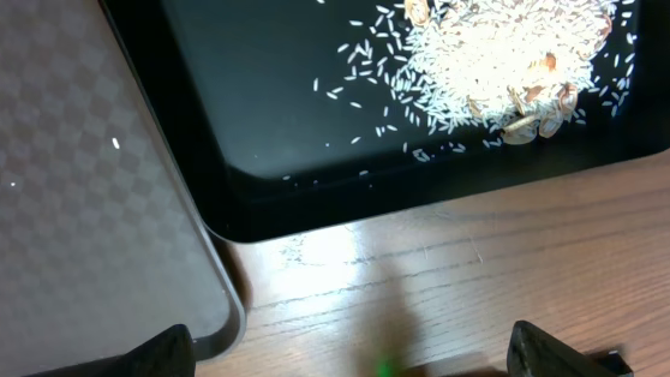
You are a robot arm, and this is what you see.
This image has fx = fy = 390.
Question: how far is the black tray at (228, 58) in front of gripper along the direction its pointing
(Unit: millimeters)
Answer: 165 mm or so.

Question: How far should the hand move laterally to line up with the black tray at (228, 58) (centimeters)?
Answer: Estimate: 6.6 cm to the left.

